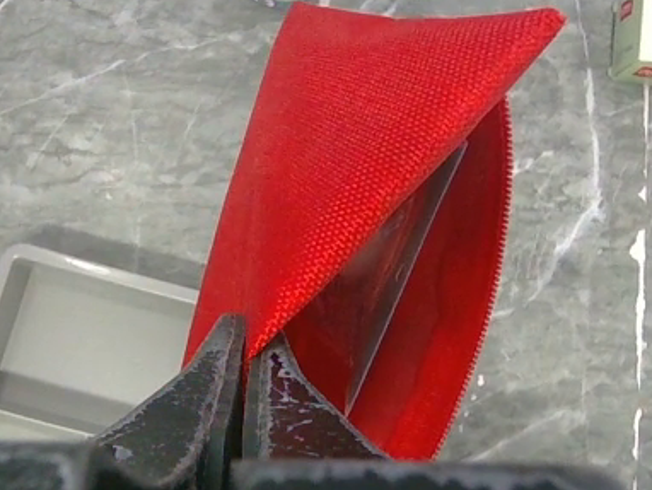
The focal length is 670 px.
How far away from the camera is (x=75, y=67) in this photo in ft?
1.335

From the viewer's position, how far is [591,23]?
18.24 inches

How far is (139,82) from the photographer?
0.411m

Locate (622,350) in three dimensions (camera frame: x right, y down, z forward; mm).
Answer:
(184, 66, 426)

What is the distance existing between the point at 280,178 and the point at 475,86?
43 millimetres

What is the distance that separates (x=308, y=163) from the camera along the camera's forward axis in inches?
5.31

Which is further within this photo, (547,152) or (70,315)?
(547,152)

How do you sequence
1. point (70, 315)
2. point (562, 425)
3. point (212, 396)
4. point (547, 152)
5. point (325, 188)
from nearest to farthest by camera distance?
point (212, 396)
point (325, 188)
point (70, 315)
point (562, 425)
point (547, 152)

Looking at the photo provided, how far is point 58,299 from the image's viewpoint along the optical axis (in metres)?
0.380

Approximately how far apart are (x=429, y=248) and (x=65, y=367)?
0.270 meters

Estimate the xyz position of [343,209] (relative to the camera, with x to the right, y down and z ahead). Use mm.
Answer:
(3, -6, 122)

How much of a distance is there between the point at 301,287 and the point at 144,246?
29.4 centimetres

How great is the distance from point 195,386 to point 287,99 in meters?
0.076

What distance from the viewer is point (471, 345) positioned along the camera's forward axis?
0.592ft

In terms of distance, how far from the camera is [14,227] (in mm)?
385

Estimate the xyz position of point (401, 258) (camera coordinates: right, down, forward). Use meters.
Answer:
(0.021, 0.004, 0.186)

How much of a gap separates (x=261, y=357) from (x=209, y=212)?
296mm

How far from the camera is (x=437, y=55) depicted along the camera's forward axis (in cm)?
13.0

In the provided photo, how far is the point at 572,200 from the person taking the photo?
0.439 metres

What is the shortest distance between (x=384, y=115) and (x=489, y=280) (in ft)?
0.218

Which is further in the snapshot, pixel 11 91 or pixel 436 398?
pixel 11 91

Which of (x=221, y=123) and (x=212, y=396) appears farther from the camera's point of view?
(x=221, y=123)

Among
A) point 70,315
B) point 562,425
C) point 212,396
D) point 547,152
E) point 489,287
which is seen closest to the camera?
point 212,396
